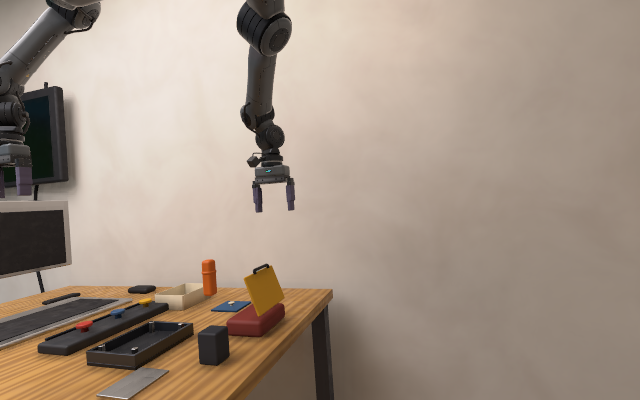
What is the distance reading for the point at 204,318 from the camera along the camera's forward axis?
3.879 feet

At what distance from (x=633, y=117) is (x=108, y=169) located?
2423 mm

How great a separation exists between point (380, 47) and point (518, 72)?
1.813ft

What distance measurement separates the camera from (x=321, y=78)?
1.533m

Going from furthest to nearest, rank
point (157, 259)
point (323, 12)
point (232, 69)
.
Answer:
point (157, 259), point (232, 69), point (323, 12)

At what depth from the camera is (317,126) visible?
1.543 meters

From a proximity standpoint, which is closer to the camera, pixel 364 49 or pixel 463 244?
pixel 463 244

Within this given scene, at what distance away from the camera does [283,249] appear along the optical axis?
1.603 m

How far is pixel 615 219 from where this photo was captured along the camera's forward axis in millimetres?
1218

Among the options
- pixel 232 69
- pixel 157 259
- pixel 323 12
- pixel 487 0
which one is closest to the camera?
pixel 487 0

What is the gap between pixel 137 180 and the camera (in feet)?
6.078

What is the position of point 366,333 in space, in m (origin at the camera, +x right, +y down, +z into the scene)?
(0.206, 0.591, 1.493)

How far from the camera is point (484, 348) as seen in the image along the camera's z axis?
4.440 ft

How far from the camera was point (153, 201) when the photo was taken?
1.823 m

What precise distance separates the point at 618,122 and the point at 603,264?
20.29 inches

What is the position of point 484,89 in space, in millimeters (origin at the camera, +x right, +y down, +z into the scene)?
(652, -438, 1337)

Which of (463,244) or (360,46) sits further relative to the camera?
(360,46)

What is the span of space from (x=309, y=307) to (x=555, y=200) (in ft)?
3.299

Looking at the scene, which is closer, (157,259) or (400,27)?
(400,27)

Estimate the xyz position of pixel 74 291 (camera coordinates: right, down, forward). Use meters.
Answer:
(-1.278, 0.476, 1.756)

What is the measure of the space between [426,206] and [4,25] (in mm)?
2798

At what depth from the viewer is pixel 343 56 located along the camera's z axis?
4.927 ft

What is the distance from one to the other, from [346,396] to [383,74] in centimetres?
143.9
